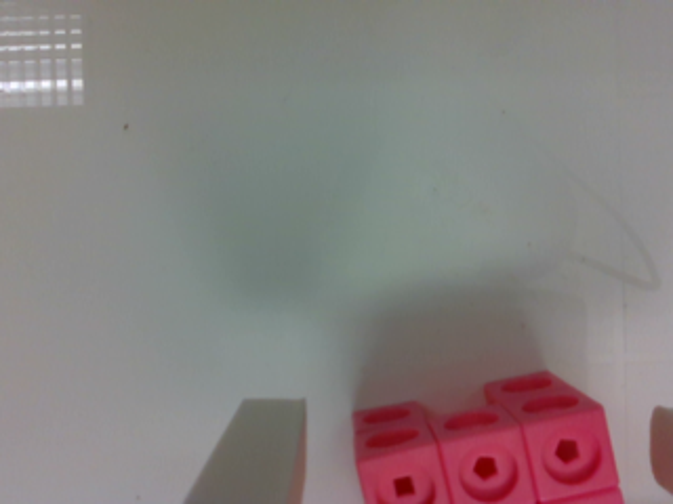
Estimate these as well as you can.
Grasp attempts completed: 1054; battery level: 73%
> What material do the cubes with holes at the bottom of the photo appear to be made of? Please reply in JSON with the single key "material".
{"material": "plastic"}
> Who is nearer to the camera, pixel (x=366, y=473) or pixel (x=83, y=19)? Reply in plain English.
pixel (x=366, y=473)
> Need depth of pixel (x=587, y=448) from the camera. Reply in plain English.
Its depth is about 0.151 meters.
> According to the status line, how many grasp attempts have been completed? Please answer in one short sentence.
A total of 1054 grasp attempts have been completed.
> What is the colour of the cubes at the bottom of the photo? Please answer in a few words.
Bright pink.
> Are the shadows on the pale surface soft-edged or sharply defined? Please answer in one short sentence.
The shadows on the surface are soft-edged.
